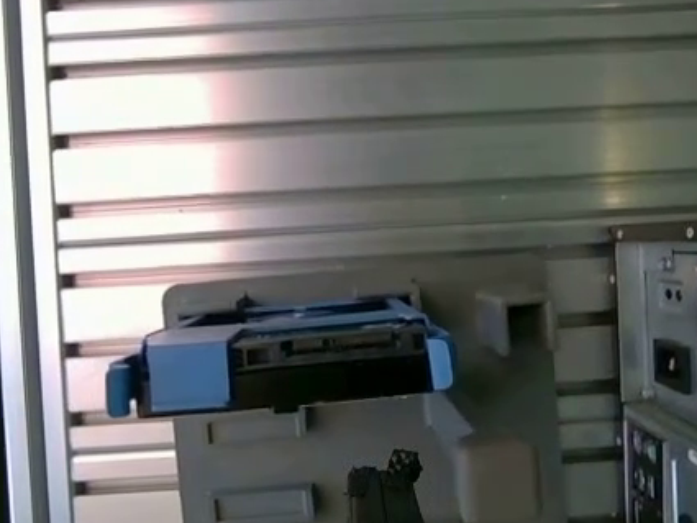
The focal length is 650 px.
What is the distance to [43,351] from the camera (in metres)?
0.368

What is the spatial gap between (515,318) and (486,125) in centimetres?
11.2

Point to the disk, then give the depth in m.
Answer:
(284, 356), 0.219 m

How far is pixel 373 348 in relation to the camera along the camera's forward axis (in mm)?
220

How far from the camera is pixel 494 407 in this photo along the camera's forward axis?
373 mm

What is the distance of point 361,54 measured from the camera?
369 mm

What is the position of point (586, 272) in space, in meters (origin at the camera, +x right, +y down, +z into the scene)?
(0.138, 0.007, 0.378)

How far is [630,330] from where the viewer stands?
1.208 ft

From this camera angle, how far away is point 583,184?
1.235ft

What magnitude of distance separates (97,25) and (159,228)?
0.400 ft

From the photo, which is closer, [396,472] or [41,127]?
[396,472]

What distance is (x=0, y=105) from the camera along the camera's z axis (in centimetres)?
36.4

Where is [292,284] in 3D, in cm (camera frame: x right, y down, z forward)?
(-3.1, 1.3, 36.5)

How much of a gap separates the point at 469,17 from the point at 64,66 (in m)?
0.235

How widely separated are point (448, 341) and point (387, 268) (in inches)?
6.20

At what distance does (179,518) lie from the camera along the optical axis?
0.373m

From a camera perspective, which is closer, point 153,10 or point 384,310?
point 384,310
